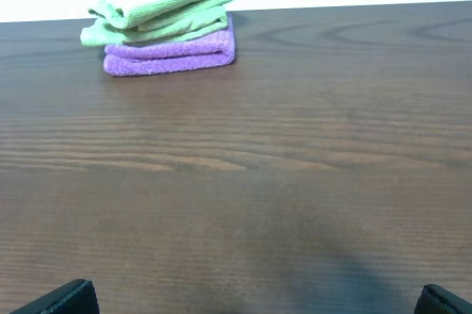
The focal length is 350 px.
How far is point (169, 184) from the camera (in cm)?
28.1
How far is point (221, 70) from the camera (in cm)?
40.6
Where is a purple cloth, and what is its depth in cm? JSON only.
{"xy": [206, 52], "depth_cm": 40.4}
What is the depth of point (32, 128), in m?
0.350
